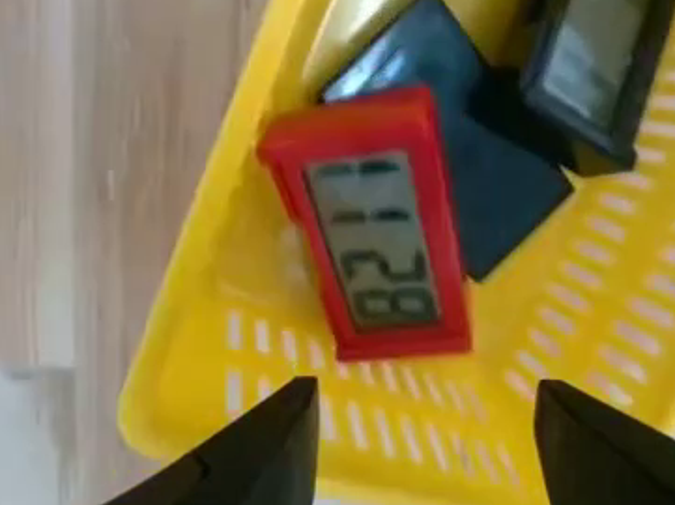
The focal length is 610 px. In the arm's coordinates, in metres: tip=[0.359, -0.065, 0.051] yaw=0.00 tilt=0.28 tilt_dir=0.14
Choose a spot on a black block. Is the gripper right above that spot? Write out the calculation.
Black block: pixel (462, 144)
Where the gripper would land: (369, 329)
Gap right in the picture ≈ 0.023 m
Gap up in the picture ≈ 0.043 m
Picture right, in the arm's axes = (cos(yaw), sin(yaw)) = (cos(0.00), sin(0.00)) = (1.000, 0.000)
Picture up, in the arm's axes = (-sin(yaw), cos(yaw)) = (0.000, 1.000)
Move = gap right · picture right + gap up · picture up = 0.023 · (1.000, 0.000) + 0.043 · (0.000, 1.000) = (0.023, 0.043) m
Goal = tip + move = (0.359, -0.065) + (0.023, 0.043) = (0.382, -0.022) m
Length of the move = √(0.023² + 0.043²) = 0.049 m
Lined up (within 0.02 m)? 0.049 ≥ 0.02, so no
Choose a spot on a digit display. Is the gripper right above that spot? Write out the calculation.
Digit display: pixel (369, 227)
Where the gripper would land: (369, 329)
Gap right in the picture ≈ -0.002 m
Gap up in the picture ≈ 0.026 m
Picture right, in the arm's axes = (cos(yaw), sin(yaw)) = (cos(0.00), sin(0.00)) = (1.000, 0.000)
Picture up, in the arm's axes = (-sin(yaw), cos(yaw)) = (0.000, 1.000)
Move = gap right · picture right + gap up · picture up = -0.002 · (1.000, 0.000) + 0.026 · (0.000, 1.000) = (-0.002, 0.026) m
Goal = tip + move = (0.359, -0.065) + (-0.002, 0.026) = (0.357, -0.039) m
Length of the move = √((-0.002)² + 0.026²) = 0.026 m
Lined up (within 0.02 m)? 0.026 ≥ 0.02, so no
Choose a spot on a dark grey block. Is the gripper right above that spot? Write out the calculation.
Dark grey block: pixel (606, 40)
Where the gripper would land: (369, 329)
Gap right in the picture ≈ 0.051 m
Gap up in the picture ≈ 0.065 m
Picture right, in the arm's axes = (cos(yaw), sin(yaw)) = (cos(0.00), sin(0.00)) = (1.000, 0.000)
Picture up, in the arm's axes = (-sin(yaw), cos(yaw)) = (0.000, 1.000)
Move = gap right · picture right + gap up · picture up = 0.051 · (1.000, 0.000) + 0.065 · (0.000, 1.000) = (0.051, 0.065) m
Goal = tip + move = (0.359, -0.065) + (0.051, 0.065) = (0.410, 0.000) m
Length of the move = √(0.051² + 0.065²) = 0.083 m
Lined up (within 0.02 m)? 0.083 ≥ 0.02, so no
